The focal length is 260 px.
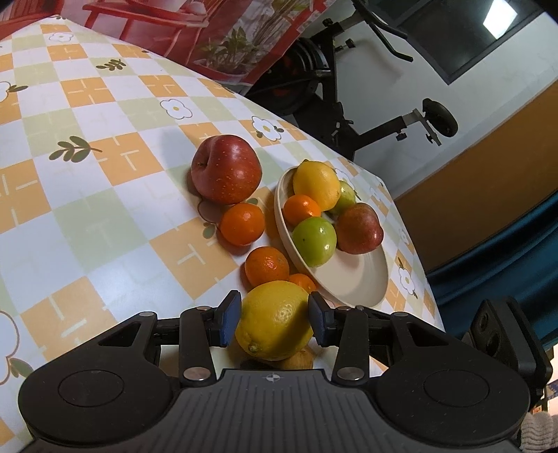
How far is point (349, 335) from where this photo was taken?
8.1 centimetres

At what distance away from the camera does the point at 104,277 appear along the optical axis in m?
0.142

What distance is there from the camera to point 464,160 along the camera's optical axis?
688mm

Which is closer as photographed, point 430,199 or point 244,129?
point 244,129

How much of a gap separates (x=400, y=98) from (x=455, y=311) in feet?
3.702

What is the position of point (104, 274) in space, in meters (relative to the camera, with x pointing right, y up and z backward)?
(-0.110, -0.024, -0.143)

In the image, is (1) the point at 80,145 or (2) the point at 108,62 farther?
(2) the point at 108,62

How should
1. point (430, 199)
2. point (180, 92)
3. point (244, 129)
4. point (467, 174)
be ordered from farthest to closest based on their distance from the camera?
point (430, 199), point (467, 174), point (244, 129), point (180, 92)

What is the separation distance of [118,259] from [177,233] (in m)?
0.055

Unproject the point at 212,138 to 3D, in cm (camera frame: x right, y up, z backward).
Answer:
(-5.3, 8.4, -20.8)

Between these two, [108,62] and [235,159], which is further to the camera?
[108,62]

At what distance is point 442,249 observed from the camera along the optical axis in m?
0.836

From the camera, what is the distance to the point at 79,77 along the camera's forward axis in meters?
0.191

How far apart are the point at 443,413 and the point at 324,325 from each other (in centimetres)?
6.8

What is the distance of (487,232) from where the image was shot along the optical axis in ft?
2.327

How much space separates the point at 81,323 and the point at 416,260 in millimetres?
597

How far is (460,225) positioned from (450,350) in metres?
0.945

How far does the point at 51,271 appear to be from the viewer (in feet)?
0.383

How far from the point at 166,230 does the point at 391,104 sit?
145.0 centimetres

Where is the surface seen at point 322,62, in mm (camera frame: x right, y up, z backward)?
(236, 854, -1056)

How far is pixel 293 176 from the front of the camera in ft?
1.037

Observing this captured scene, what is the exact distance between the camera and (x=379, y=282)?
324mm

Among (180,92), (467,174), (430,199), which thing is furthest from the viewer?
(430,199)
